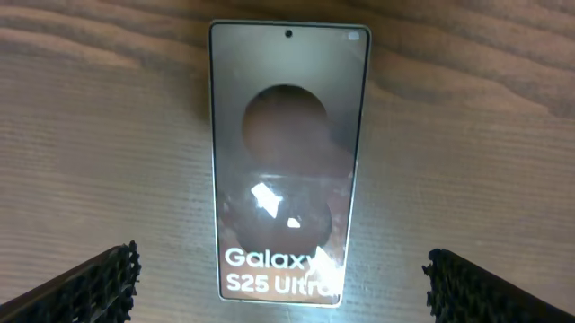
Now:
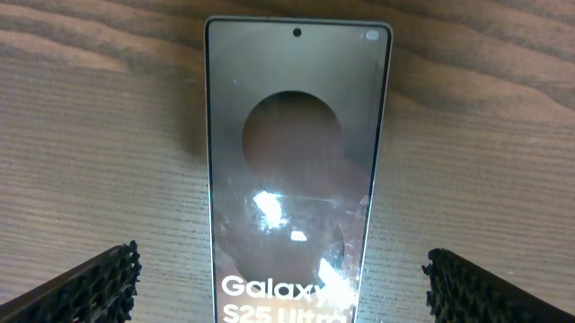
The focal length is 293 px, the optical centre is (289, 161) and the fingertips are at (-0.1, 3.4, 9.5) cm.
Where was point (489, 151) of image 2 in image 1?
[457, 136]
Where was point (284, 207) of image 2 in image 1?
[279, 187]
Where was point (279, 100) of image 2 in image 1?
[275, 92]
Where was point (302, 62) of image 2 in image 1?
[294, 59]
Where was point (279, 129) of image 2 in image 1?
[275, 118]
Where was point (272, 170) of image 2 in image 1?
[269, 154]
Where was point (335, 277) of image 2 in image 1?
[324, 248]
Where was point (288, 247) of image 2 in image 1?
[283, 222]
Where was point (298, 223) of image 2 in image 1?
[291, 201]
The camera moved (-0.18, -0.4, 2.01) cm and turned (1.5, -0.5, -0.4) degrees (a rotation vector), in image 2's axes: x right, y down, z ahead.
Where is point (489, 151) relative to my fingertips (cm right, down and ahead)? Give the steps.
In image 1: (457, 136)
Lens distortion: small
Without the rotation = (457, 136) rotated by (-1.5, 0.5, 0.4) degrees = (460, 145)
Parallax in x = 460 - 489 = -29 px
Pixels from centre = 460 - 289 = 171 px
Depth = (focal length * move right - pixels from centre * move ahead) / parallax = (293 * (-0.18) - 171 * 2.01) / (-29) = (-52.74 - 343.71) / (-29) = -396.45 / (-29) = 13.7 cm
Right of the camera = (x - centre x) * depth / focal length = (489 - 289) * 13.7 / 293 = 9.4 cm
Down from the camera = (y - centre y) * depth / focal length = (151 - 161) * 13.7 / 293 = -0.5 cm
From the fingertips = (right, down, depth) - fingertips = (9.4, -0.5, 13.7) - (-0.1, 3.4, 9.5) = (9.5, -3.9, 4.2) cm
Would closing now pinch that exact spot? no
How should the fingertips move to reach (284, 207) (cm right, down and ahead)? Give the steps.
In image 1: (279, 187)
Lens distortion: small, but the parallax is too slight for a reliable depth
Depth: about 13.8 cm
Right of the camera = (x - centre x) * depth / focal length = (284 - 289) * 13.8 / 293 = -0.2 cm
Down from the camera = (y - centre y) * depth / focal length = (207 - 161) * 13.8 / 293 = 2.2 cm
From the fingertips = (right, down, depth) - fingertips = (-0.2, 2.2, 13.8) - (-0.1, 3.4, 9.5) = (-0.1, -1.2, 4.3) cm
Would closing now pinch that exact spot? no
